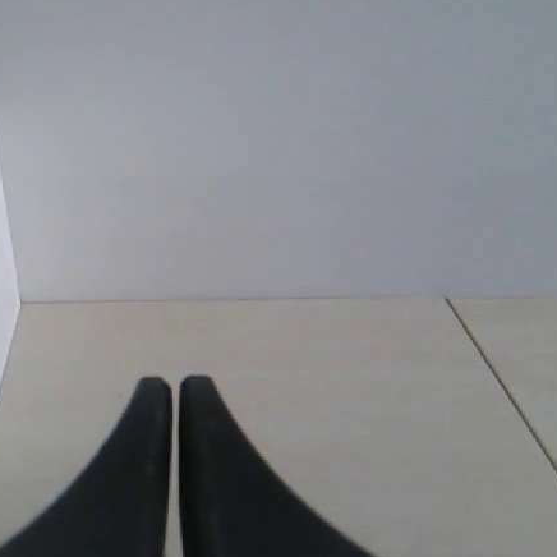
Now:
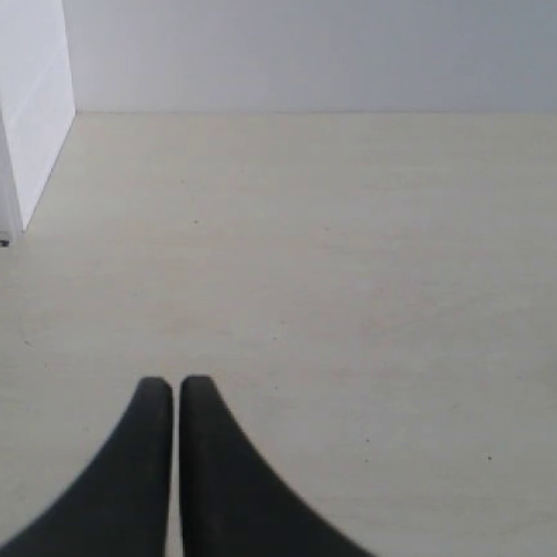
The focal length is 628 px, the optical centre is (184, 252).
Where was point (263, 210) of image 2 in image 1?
hidden
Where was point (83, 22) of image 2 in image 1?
[26, 234]
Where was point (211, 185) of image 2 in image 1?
hidden
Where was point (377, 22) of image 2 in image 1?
[288, 232]
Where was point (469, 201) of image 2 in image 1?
[369, 413]
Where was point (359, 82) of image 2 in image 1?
[276, 276]
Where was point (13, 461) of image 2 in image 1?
out of view
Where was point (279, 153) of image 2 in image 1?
[207, 354]
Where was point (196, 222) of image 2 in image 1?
hidden
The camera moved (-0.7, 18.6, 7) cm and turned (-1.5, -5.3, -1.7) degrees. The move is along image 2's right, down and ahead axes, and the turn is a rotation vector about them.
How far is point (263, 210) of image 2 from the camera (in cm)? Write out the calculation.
Same point in image 1: hidden, so can't triangulate
Estimated depth ≈ 51.4 cm
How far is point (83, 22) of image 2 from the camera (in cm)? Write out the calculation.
Same point in image 1: (26, 234)
Lens distortion: small
With the camera's turn undone = (26, 234) rotated by (1.5, 5.3, 1.7) degrees = (87, 214)
Parallax in y = 214 - 22 = 192 px
Pixels from centre = 214 - 252 = -38 px
Depth = (focal length · move down - pixels from centre · move ahead) / parallax = (628 · 18.6 - (-38) · 7) / 192 = (11680.8 - (-266)) / 192 = 11946.8 / 192 = 62.2 cm
